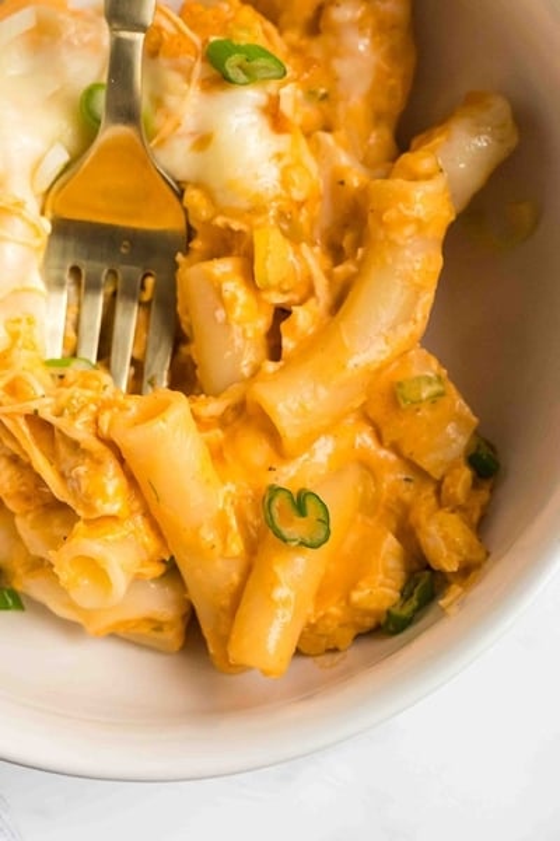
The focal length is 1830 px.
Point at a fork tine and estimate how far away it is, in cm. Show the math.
Position in the image: (160, 330)
Endpoints: (150, 390), (168, 265)
Size in pixels = sqrt((168 - 150)^2 + (390 - 265)^2) = 126 px
True size ≈ 2.1 cm
Depth = focal length * true size / size in pixels = 1830 * 2.1 / 126 = 30.5 cm
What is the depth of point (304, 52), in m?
0.313
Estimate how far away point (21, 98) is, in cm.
30.5
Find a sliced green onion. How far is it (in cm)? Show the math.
Position in the image: (244, 62)
Endpoints: (206, 52), (284, 72)
Size in pixels = sqrt((284 - 206)^2 + (72 - 52)^2) = 81 px
True size ≈ 1.3 cm
Depth = focal length * true size / size in pixels = 1830 * 1.3 / 81 = 29.4 cm
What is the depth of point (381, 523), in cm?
30.0
